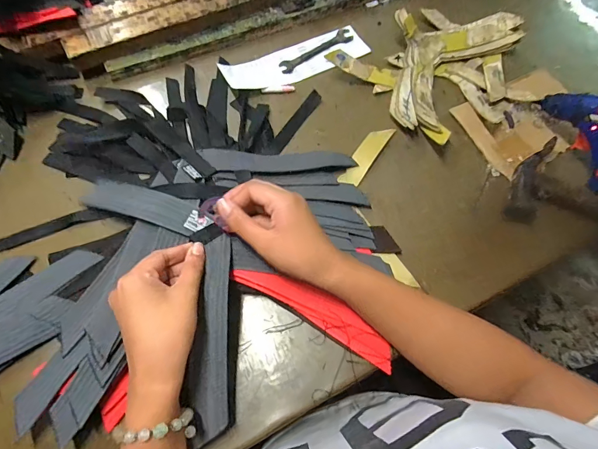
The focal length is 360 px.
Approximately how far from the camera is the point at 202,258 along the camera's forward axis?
0.339 m

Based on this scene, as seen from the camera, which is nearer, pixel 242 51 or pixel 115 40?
pixel 115 40

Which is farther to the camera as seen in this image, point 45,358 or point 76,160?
point 76,160

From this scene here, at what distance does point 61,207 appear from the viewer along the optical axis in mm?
426

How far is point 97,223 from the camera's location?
1.369 feet

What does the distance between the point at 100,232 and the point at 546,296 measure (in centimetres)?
72.7

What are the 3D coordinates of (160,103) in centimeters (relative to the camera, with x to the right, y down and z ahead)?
(-18.0, -15.9, 47.2)

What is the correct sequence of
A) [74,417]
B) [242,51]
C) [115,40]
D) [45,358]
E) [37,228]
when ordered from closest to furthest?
[74,417] < [45,358] < [37,228] < [115,40] < [242,51]

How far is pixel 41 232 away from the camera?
414 mm

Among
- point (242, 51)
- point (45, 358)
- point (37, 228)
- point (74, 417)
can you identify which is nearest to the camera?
point (74, 417)

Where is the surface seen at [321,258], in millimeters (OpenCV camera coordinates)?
(21, 29, 312)

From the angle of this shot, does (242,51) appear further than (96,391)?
Yes

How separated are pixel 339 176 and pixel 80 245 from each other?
30.4 centimetres

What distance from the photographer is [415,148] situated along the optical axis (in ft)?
1.484

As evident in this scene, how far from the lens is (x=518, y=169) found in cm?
42.6

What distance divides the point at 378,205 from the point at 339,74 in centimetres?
20.7

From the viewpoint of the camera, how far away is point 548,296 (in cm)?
63.6

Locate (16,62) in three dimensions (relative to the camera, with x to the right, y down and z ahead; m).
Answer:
(-0.354, -0.204, 0.458)

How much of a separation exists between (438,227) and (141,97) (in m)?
0.415

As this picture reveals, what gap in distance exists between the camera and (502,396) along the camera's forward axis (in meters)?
0.278

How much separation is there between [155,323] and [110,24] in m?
0.416

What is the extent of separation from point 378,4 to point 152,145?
415mm

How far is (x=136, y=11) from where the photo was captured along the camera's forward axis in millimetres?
484
